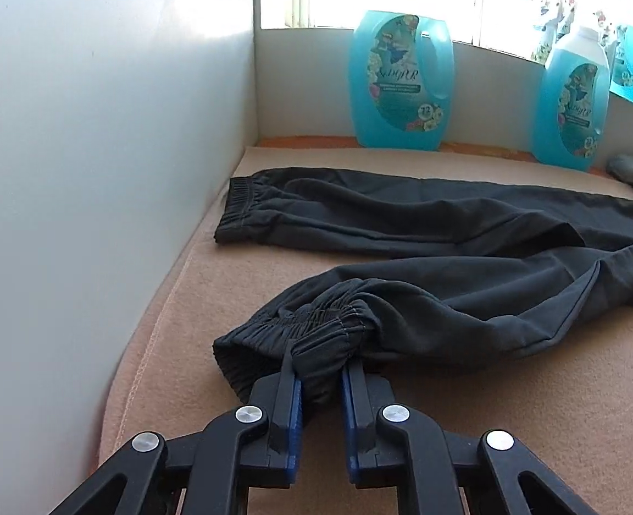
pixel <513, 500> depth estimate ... 4.3 centimetres
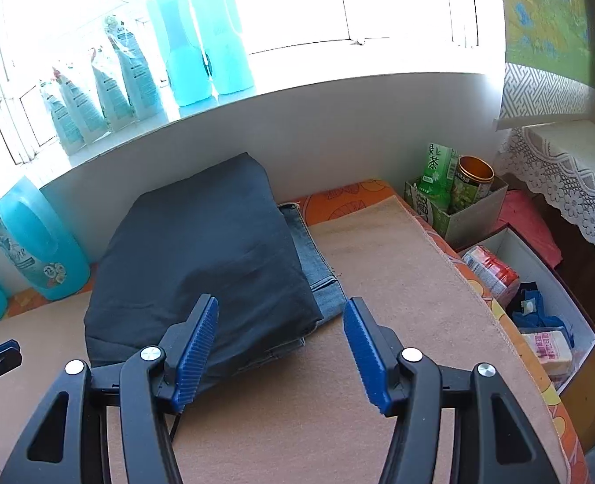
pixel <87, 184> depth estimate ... 32.1 centimetres
